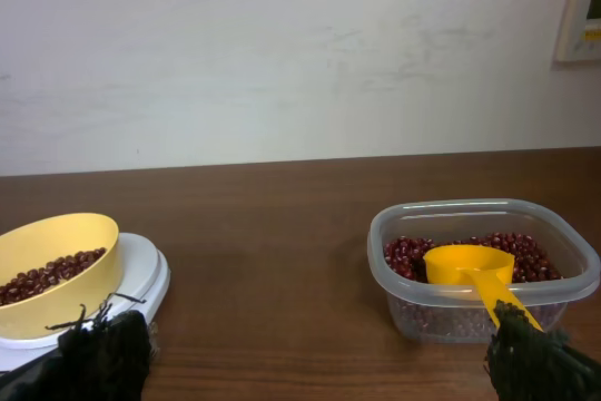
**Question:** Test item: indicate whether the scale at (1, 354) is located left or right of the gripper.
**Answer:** left

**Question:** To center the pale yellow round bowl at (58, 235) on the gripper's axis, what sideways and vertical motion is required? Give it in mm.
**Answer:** 250 mm to the left, 98 mm down

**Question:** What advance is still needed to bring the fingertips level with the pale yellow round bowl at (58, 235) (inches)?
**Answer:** 8.5 in

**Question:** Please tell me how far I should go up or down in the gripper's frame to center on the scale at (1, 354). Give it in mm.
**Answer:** 152 mm down

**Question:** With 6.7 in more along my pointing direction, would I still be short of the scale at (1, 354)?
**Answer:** no

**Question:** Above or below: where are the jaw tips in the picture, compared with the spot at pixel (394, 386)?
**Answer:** above

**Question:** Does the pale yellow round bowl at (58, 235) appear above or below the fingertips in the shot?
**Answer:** above

